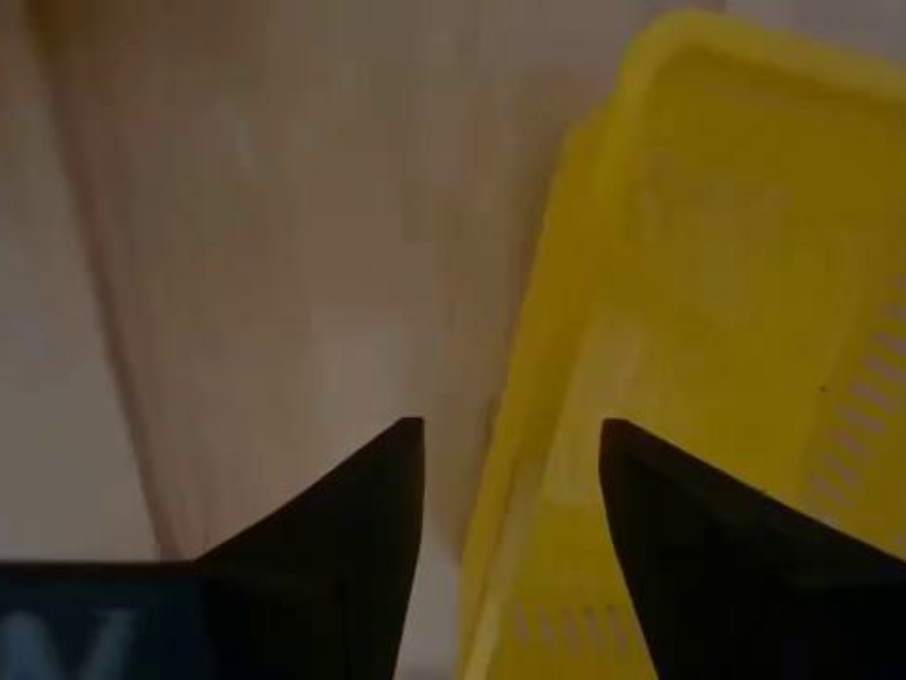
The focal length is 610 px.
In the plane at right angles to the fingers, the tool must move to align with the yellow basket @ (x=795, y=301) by 7 cm right and 1 cm up.
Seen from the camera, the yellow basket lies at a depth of 16 cm.
